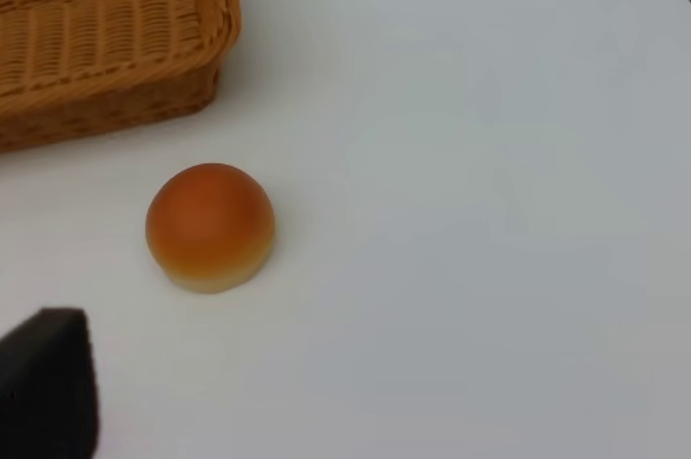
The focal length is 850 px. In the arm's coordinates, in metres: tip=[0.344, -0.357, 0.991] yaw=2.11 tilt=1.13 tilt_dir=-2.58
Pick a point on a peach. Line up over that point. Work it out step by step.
Peach: pixel (210, 225)
Going straight down, the gripper lands: below the image
Gap right in the image ≈ -0.102 m
Gap up in the image ≈ 0.200 m
Image right, in the arm's axes = (cos(yaw), sin(yaw)) = (cos(2.11), sin(2.11)) = (-0.513, 0.858)
Image up, in the arm's axes = (-sin(yaw), cos(yaw)) = (-0.858, -0.513)
Move = gap right · image right + gap up · image up = -0.102 · (-0.513, 0.858) + 0.200 · (-0.858, -0.513) = (-0.119, -0.190) m
Goal = tip + move = (0.344, -0.357) + (-0.119, -0.190) = (0.225, -0.547) m
Length of the move = √((-0.119)² + (-0.190)²) = 0.224 m
Lined up already (within 0.02 m)? 0.224 ≥ 0.02, so no
